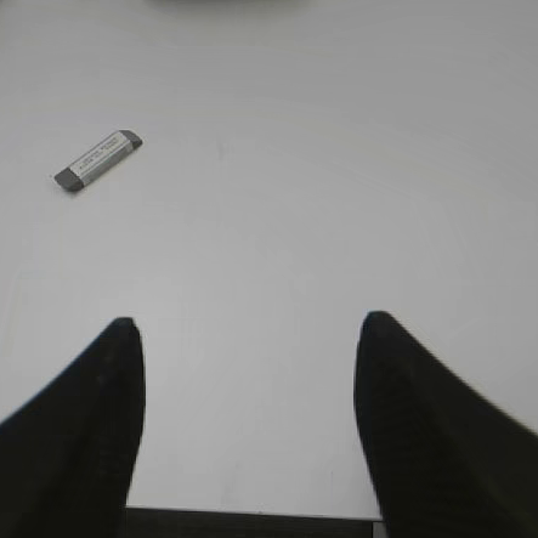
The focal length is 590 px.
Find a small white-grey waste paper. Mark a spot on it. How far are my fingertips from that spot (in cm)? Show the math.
Where the fingertips would meet: pixel (251, 362), depth ~ 12.1 cm
Small white-grey waste paper: pixel (122, 143), depth ~ 41.6 cm
Ahead = object depth - fingertip depth = 41.6 - 12.1 = 29.5 cm
Right of the fingertips ~ -9.3 cm
Down from the fingertips ~ -9.1 cm
Total distance = sqrt(ahead**2 + right**2 + down**2) = sqrt(29.5**2 + (-9.3)**2 + (-9.1)**2) = 32.2 cm
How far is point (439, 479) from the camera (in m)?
0.08
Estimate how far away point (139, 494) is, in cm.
31.8
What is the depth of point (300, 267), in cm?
37.4
